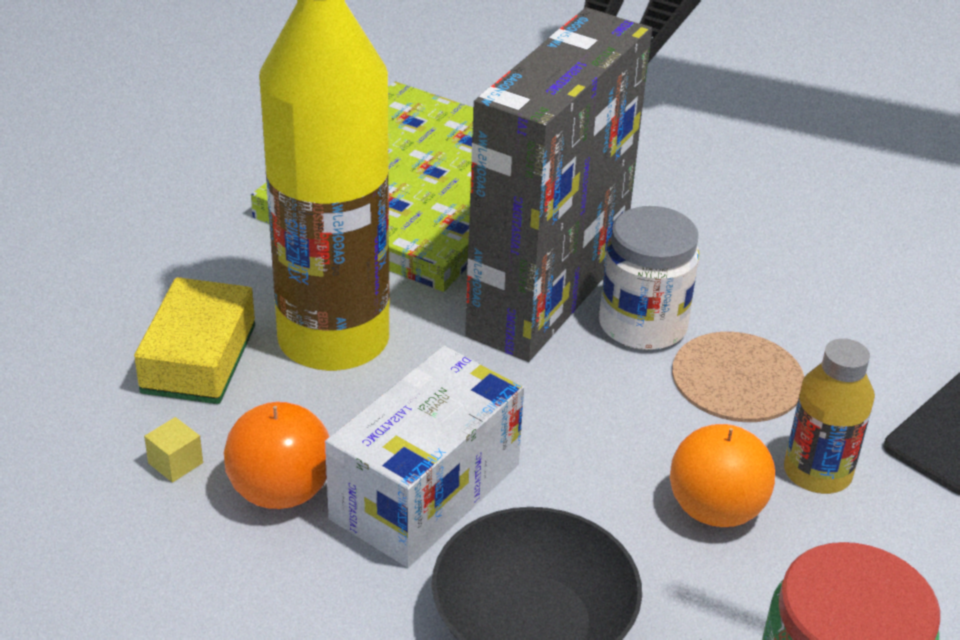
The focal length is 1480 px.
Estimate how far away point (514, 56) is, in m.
1.514
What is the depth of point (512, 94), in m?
1.035
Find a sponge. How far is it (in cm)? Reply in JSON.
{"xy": [195, 340], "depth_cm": 109.0}
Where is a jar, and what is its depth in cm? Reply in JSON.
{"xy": [649, 277], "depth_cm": 110.8}
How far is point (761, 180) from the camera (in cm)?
135.1
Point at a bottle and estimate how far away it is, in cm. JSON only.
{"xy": [831, 419], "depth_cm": 100.0}
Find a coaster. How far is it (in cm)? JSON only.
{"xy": [737, 376], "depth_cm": 113.2}
